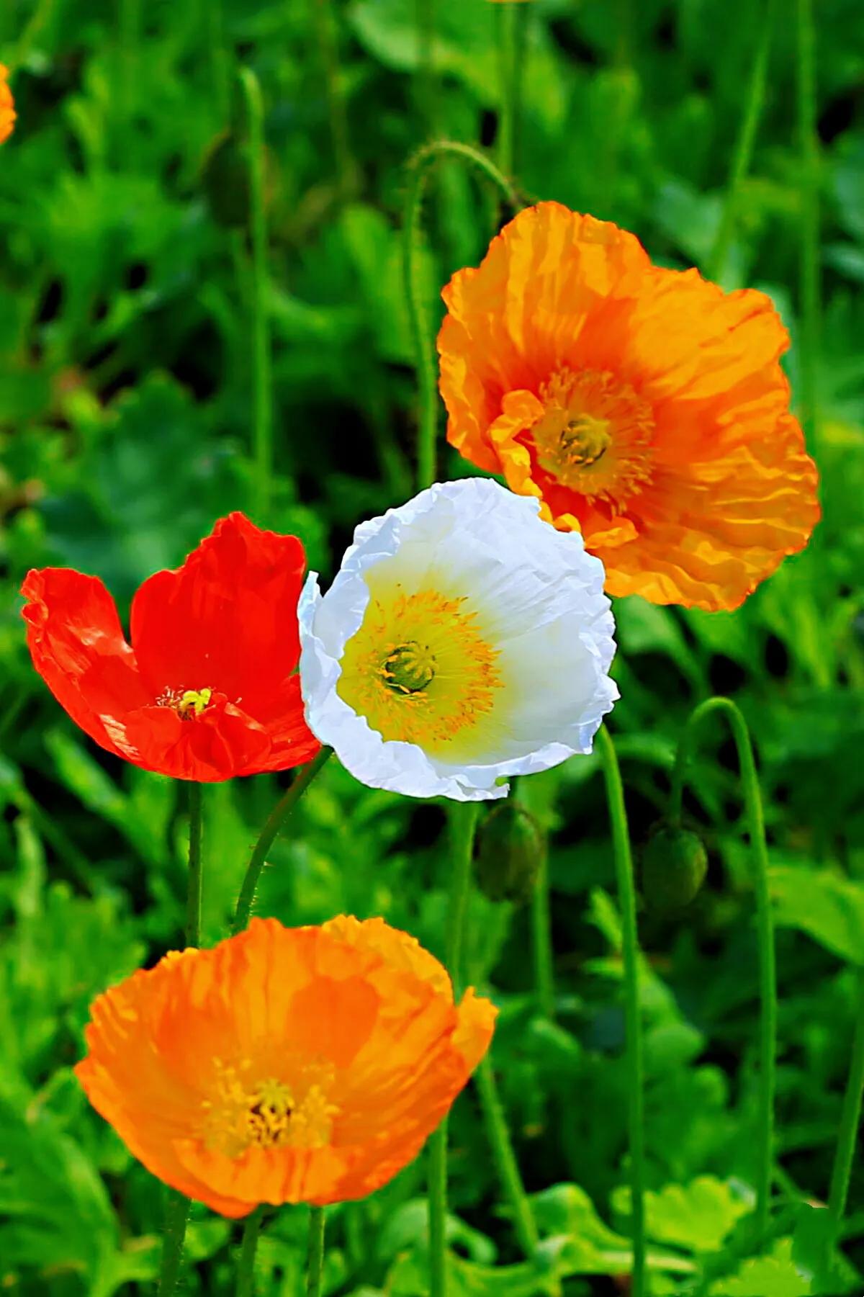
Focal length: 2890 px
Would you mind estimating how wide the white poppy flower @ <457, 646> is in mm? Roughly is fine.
It measures about 60 millimetres.
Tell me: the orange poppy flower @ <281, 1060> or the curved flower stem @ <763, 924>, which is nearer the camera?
Should be the orange poppy flower.
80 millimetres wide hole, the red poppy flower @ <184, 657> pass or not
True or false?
True
